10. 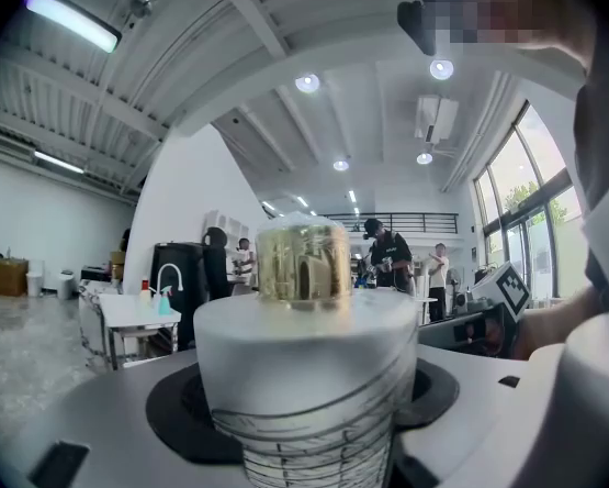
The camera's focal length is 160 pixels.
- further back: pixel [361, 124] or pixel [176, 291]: pixel [361, 124]
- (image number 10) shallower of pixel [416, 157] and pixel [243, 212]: pixel [243, 212]
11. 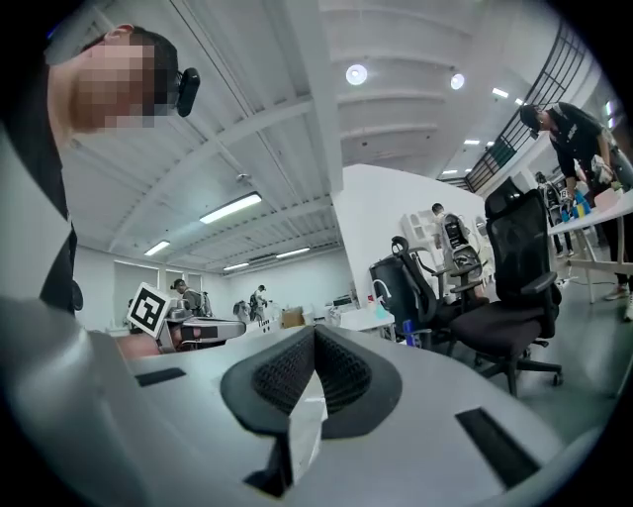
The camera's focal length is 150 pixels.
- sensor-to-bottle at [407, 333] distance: 0.47 metres
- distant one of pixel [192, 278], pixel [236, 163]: pixel [192, 278]
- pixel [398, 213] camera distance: 3.00 metres
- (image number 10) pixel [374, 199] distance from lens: 6.30 metres
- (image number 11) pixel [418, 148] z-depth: 5.30 metres
